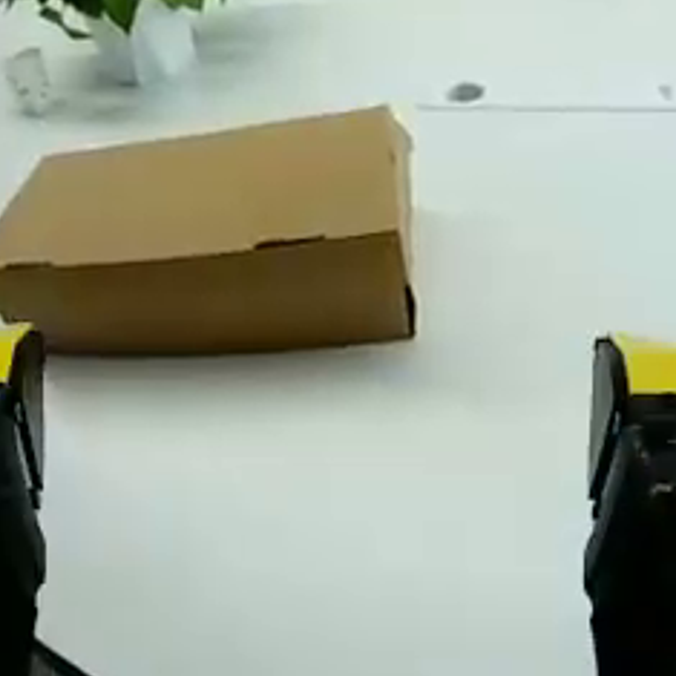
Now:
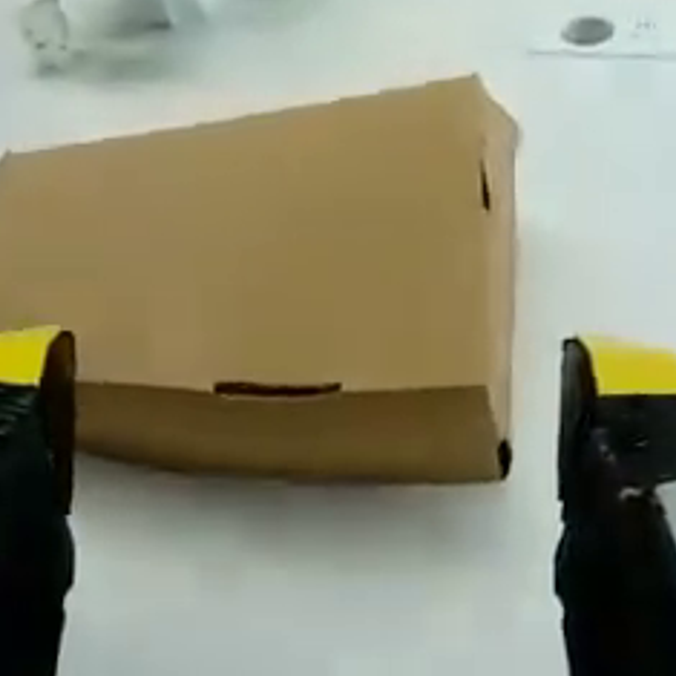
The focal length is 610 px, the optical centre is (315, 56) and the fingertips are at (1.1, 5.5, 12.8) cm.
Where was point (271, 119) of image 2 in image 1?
[237, 132]
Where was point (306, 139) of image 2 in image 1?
[263, 143]
